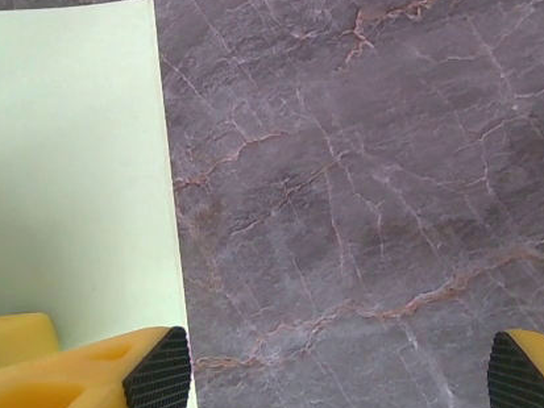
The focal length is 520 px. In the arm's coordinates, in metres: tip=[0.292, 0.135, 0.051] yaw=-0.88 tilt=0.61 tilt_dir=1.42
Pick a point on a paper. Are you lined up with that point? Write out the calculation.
Paper: at (42, 162)
Where the gripper would land if lowered straight down: (404, 297)
Gap right in the image ~ -0.125 m
Gap up in the image ~ 0.034 m
Image right, in the arm's axes = (cos(yaw), sin(yaw)) = (cos(-0.88), sin(-0.88)) = (0.637, -0.771)
Image up, in the arm's axes = (-sin(yaw), cos(yaw)) = (0.771, 0.637)
Move = gap right * image right + gap up * image up = -0.125 * (0.637, -0.771) + 0.034 * (0.771, 0.637) = (-0.053, 0.118) m
Goal = tip + move = (0.292, 0.135) + (-0.053, 0.118) = (0.239, 0.253) m
Distance to move = sqrt((-0.053)**2 + 0.118**2) = 0.129 m
Lined up (within 0.02 m)? 0.129 >= 0.02, so no
